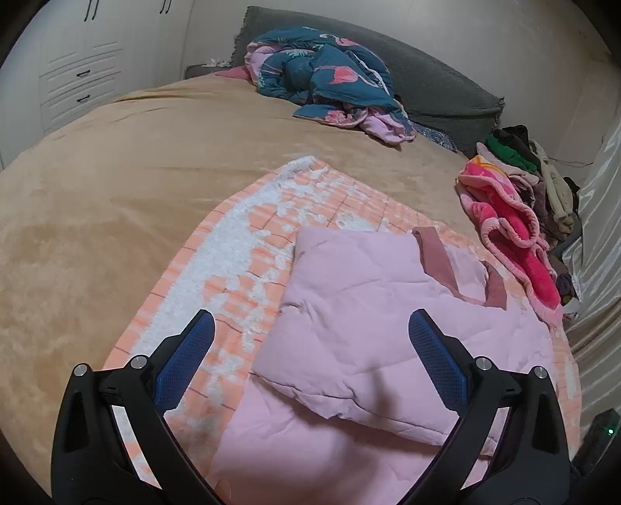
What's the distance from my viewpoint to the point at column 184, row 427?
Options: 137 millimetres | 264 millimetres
137 millimetres
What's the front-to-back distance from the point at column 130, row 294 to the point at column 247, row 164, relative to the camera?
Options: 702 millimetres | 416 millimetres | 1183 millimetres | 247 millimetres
247 millimetres
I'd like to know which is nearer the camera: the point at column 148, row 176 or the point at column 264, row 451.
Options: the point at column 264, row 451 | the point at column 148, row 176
the point at column 264, row 451
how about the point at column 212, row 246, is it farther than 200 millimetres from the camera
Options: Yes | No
Yes
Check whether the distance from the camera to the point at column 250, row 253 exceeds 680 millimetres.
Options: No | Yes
No
